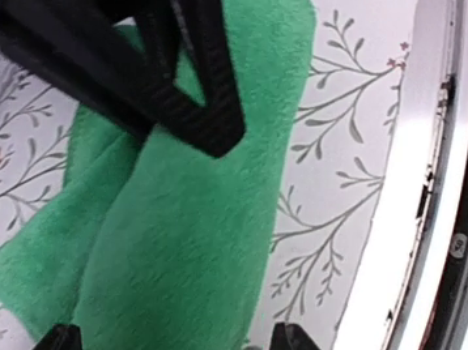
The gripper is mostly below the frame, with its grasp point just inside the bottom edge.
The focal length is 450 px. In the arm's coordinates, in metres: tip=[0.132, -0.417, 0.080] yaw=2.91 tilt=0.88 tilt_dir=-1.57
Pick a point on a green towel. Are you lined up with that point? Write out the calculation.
Green towel: pixel (147, 255)
Where the gripper would land if it went straight down: (196, 337)
Error right in the image: about -0.013 m
Error up in the image: about 0.024 m
Image right, in the arm's axes = (cos(yaw), sin(yaw)) = (cos(2.91), sin(2.91)) = (-0.973, 0.230)
Image up, in the arm's axes = (-sin(yaw), cos(yaw)) = (-0.230, -0.973)
Move = error right * image right + error up * image up = -0.013 * (-0.973, 0.230) + 0.024 * (-0.230, -0.973) = (0.007, -0.026) m
Goal = tip + move = (0.132, -0.417) + (0.007, -0.026) = (0.139, -0.443) m
Distance to move = sqrt(0.007^2 + (-0.026)^2) = 0.027 m
Lined up (within 0.02 m)? 0.027 >= 0.02, so no
